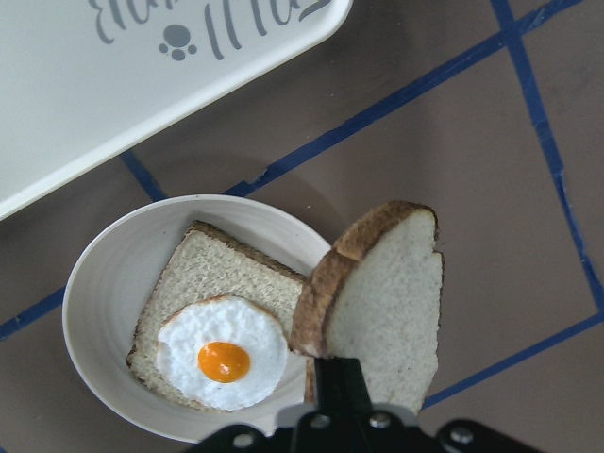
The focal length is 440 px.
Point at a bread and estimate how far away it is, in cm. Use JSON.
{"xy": [368, 307], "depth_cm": 15.8}
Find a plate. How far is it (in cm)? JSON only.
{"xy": [114, 276], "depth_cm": 28.8}
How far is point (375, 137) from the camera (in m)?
0.284
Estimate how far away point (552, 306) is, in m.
0.343
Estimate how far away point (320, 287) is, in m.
0.149
